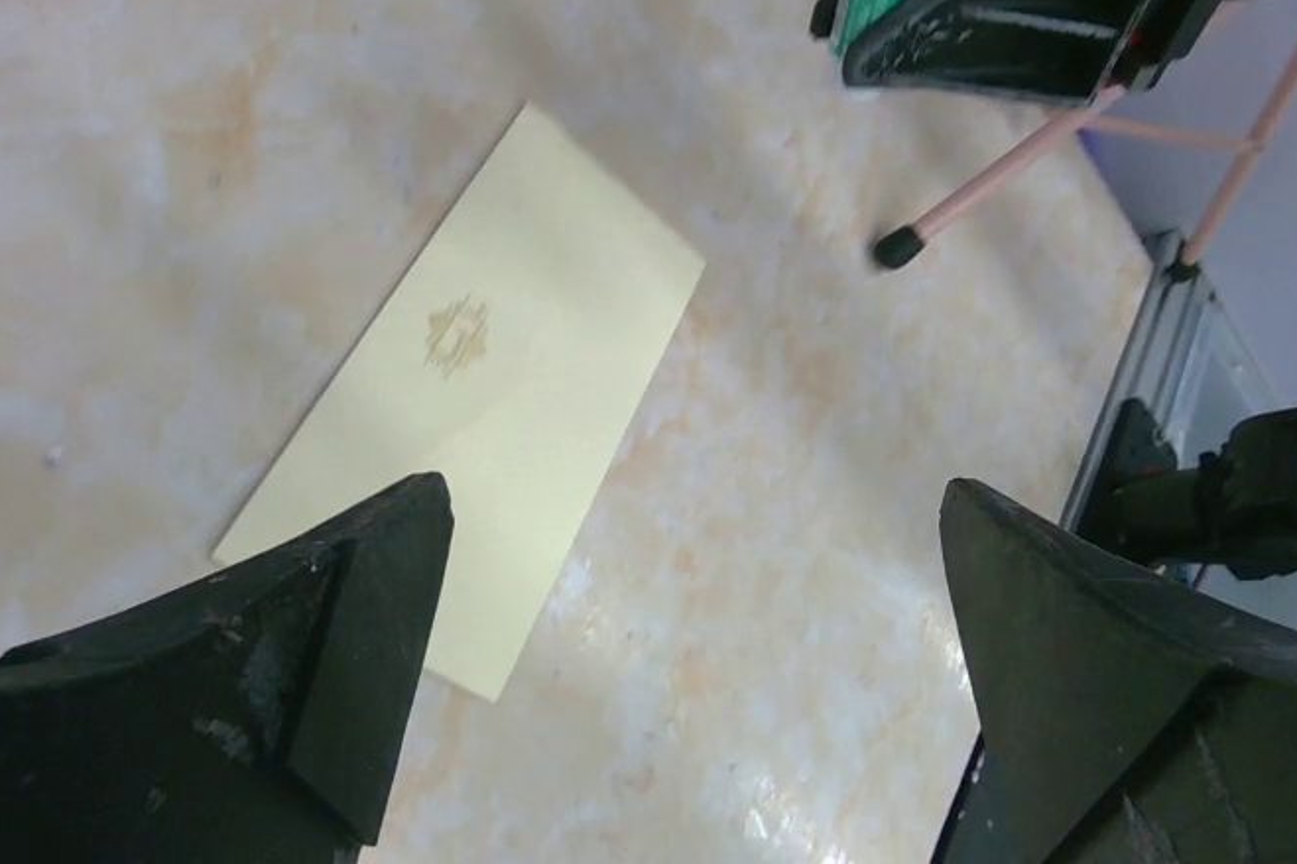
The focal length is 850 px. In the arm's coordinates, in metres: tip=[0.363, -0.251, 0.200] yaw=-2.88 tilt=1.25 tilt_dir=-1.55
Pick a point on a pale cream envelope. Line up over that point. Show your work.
Pale cream envelope: pixel (487, 390)
Where the gripper would land: (388, 578)
Error right in the picture ≈ 0.030 m
Error up in the picture ≈ 0.073 m
Picture right, in the arm's axes = (cos(yaw), sin(yaw)) = (cos(-2.88), sin(-2.88)) = (-0.966, -0.259)
Picture up, in the arm's axes = (-sin(yaw), cos(yaw)) = (0.259, -0.966)
Move = error right × picture right + error up × picture up = 0.030 × (-0.966, -0.259) + 0.073 × (0.259, -0.966) = (-0.010, -0.078) m
Target = tip + move = (0.363, -0.251) + (-0.010, -0.078) = (0.353, -0.329) m
Distance to move = √((-0.010)² + (-0.078)²) = 0.079 m
Already lined up (within 0.02 m)? 0.079 ≥ 0.02, so no
